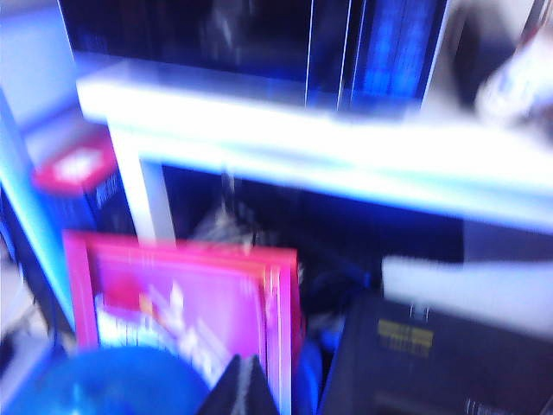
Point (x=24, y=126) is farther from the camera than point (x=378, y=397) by 198 mm.
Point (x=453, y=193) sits 457 mm from the camera.
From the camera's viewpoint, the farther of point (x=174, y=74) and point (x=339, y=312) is point (x=339, y=312).
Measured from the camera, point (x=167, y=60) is 516 mm away.
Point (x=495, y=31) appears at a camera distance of 494 mm.
